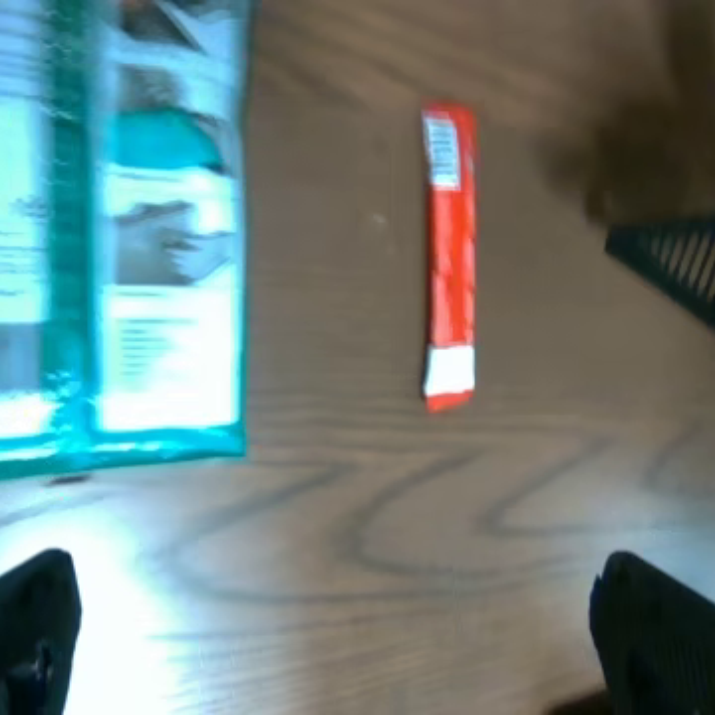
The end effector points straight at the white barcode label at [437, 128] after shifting 5 centimetres right and 3 centimetres up.
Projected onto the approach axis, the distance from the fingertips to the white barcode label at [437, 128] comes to 28 centimetres.
